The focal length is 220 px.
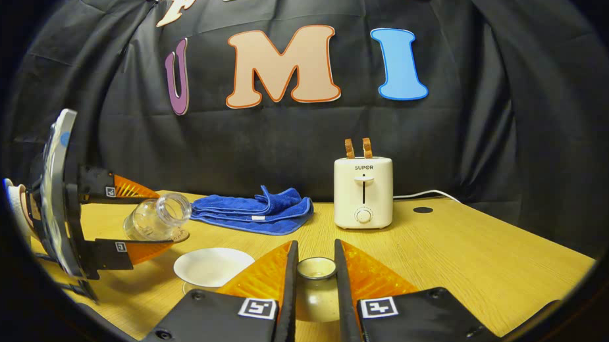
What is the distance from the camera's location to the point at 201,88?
0.672 meters

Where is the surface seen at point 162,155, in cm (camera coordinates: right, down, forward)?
(-62.1, -5.9, 77.2)

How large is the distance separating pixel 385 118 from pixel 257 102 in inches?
16.61

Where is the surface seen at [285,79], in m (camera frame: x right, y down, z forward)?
(-0.066, -0.334, 0.619)

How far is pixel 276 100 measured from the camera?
64.1 centimetres

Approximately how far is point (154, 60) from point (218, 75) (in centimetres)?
46.8

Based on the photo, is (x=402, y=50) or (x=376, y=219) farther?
(x=402, y=50)

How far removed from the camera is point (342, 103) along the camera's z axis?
2.036 feet

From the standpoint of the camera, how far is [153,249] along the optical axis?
7.50 inches

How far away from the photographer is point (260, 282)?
92 millimetres

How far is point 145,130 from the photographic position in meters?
0.762

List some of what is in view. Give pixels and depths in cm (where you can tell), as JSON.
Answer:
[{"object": "cream toaster", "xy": [363, 193], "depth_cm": 41.3}, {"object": "folded blue cloth", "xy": [255, 211], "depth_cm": 52.9}, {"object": "wooden tabletop", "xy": [489, 265]}]

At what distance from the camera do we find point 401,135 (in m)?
0.604

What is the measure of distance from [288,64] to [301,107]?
176 millimetres

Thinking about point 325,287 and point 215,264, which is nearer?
point 325,287

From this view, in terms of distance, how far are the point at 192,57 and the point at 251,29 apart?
27.3cm

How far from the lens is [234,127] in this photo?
691 mm

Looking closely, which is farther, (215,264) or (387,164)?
(387,164)
